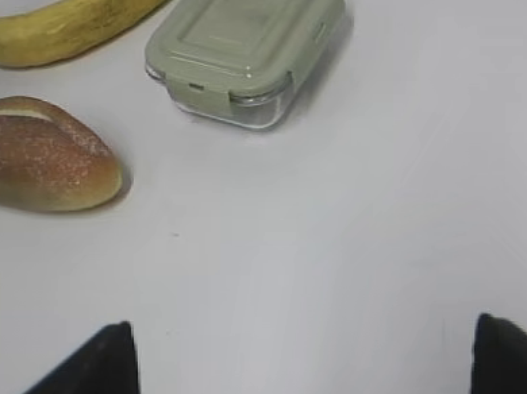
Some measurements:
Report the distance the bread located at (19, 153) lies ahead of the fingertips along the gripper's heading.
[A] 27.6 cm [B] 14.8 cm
[A]
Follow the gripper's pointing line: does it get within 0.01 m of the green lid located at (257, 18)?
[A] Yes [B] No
[B]
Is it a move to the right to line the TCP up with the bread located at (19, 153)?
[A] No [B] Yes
[A]
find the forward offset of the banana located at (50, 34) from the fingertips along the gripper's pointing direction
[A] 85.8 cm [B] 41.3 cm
[B]
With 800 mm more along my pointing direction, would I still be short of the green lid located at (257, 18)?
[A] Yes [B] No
[B]
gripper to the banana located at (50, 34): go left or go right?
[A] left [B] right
[A]
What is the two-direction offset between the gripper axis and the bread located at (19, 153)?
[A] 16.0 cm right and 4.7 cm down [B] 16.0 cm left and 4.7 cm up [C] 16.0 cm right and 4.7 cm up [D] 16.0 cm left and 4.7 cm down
[D]
